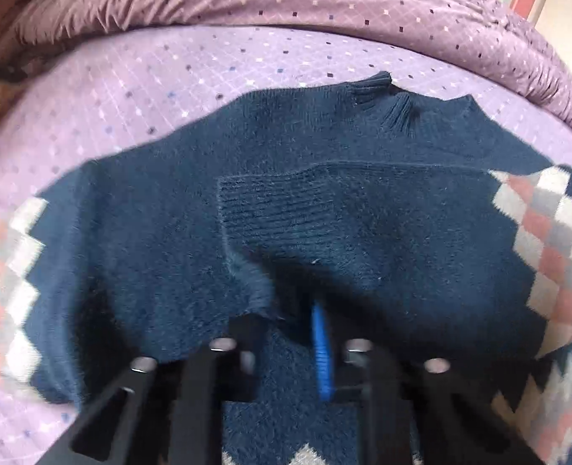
is point (x=282, y=451) further away than 20cm from cam
True or false?
=> false
What's the straight distance from point (x=282, y=451) over to the navy argyle knit sweater at (x=373, y=232), in cm?
=> 12.6cm
Estimate how far point (x=79, y=227) lies from point (x=322, y=325) in the physical scene. I need it in cm.
=> 16.4cm
Please estimate how far point (x=411, y=227) lies from point (x=181, y=399). I need it in cm.
=> 14.7cm
Depth order question: does point (x=79, y=227) come after point (x=322, y=325) going away from the camera? True or false?
=> true
